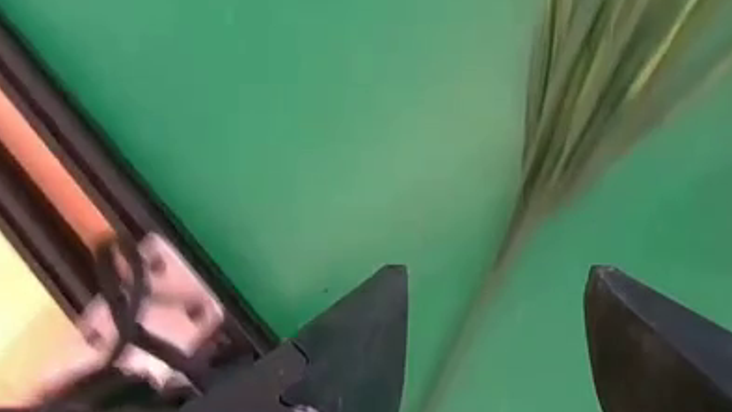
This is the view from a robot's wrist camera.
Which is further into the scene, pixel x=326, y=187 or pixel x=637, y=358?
pixel x=326, y=187

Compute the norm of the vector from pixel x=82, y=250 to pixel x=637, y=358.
29.0 centimetres

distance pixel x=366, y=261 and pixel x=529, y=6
13.5 centimetres

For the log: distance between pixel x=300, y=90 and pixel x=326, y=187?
4.7 centimetres

